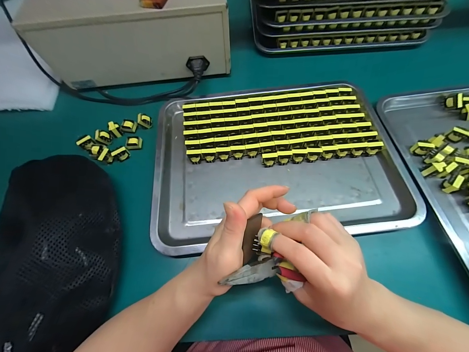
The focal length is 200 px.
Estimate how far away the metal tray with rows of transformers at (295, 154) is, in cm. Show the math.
Opposite edges: (150, 234), (425, 202)
True size ≈ 47.2 cm
Apparent size = sqrt((425 - 150)^2 + (234 - 202)^2) = 277 px
Distance from the camera = focal length * true size / apparent size = 200 * 47.2 / 277 = 34.1 cm
